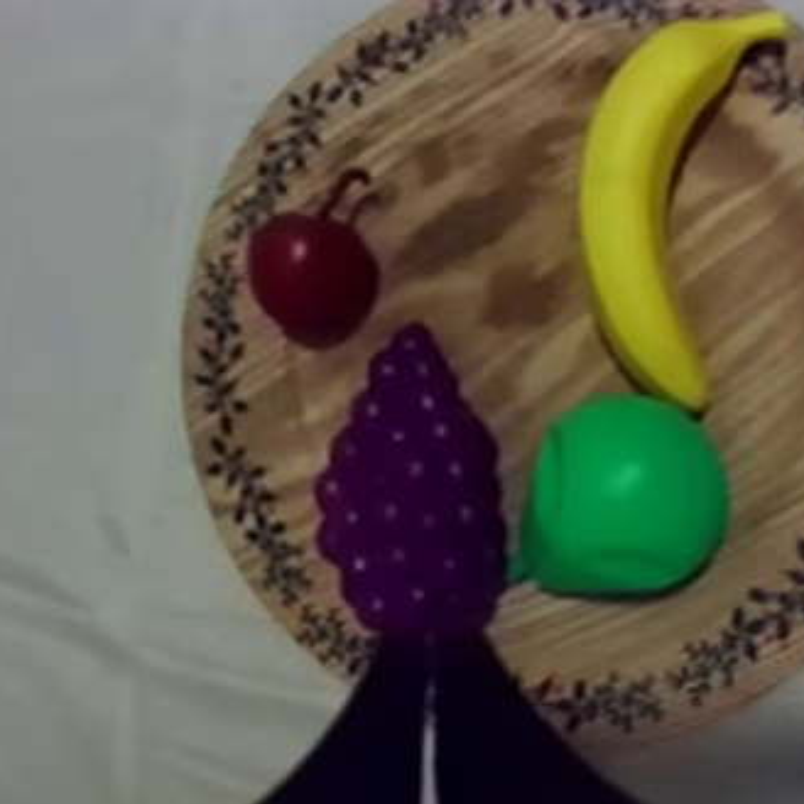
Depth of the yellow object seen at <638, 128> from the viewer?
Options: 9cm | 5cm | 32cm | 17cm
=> 32cm
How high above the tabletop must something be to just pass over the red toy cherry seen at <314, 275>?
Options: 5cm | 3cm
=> 5cm
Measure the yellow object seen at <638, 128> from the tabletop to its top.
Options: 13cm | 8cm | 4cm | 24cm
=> 4cm
